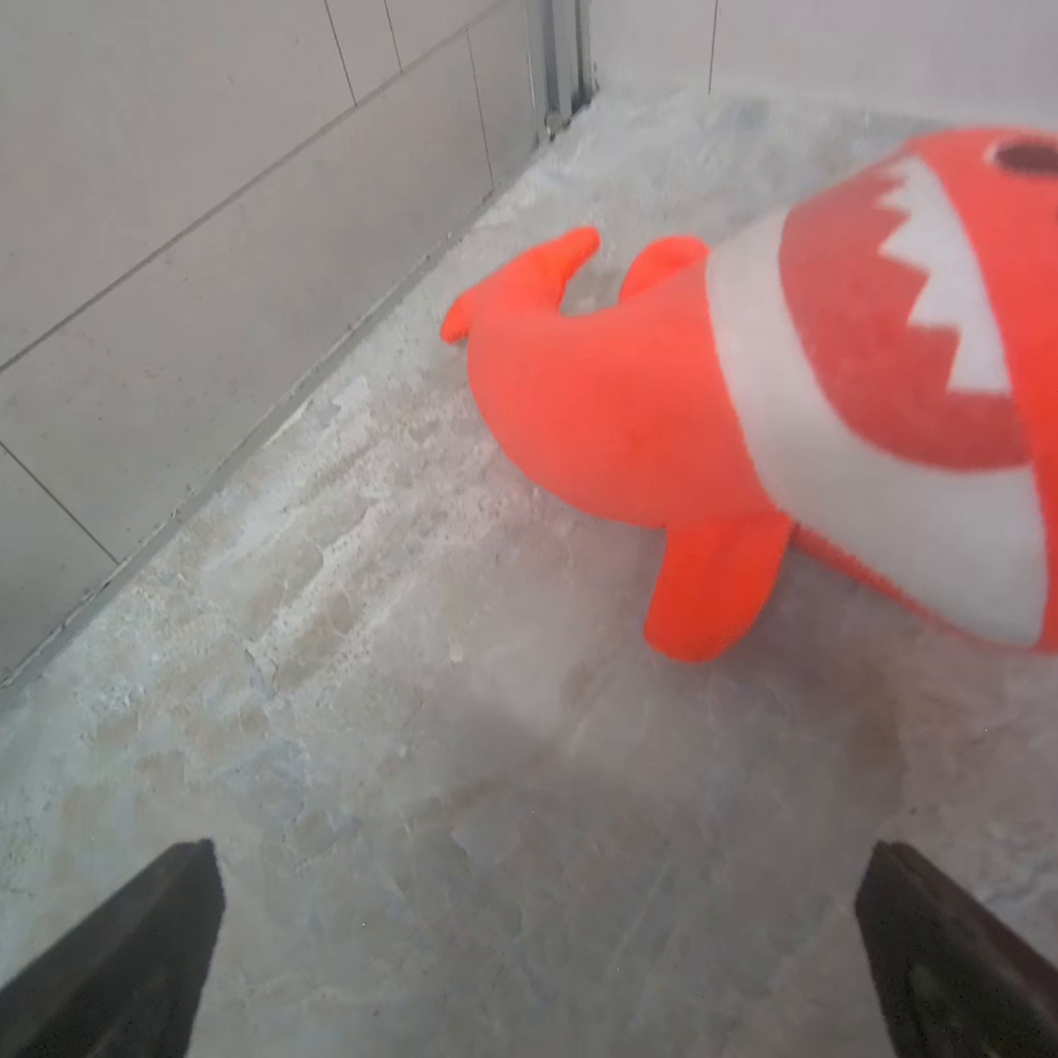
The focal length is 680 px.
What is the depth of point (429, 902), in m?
0.157
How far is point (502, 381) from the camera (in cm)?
20.2
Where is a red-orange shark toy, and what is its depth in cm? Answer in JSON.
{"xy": [969, 381], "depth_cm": 12.6}
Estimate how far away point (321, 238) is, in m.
0.303
